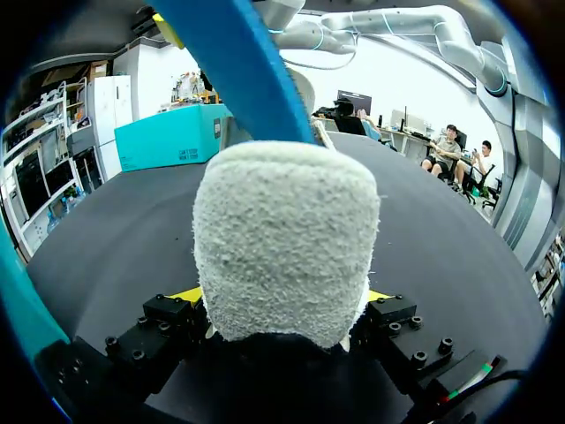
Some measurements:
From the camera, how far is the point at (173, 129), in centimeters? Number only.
34.5
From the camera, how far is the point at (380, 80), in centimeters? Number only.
226.5
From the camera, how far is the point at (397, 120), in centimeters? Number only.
253.2
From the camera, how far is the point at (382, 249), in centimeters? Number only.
17.4
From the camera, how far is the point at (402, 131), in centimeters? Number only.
240.1
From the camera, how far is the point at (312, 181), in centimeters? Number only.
4.5
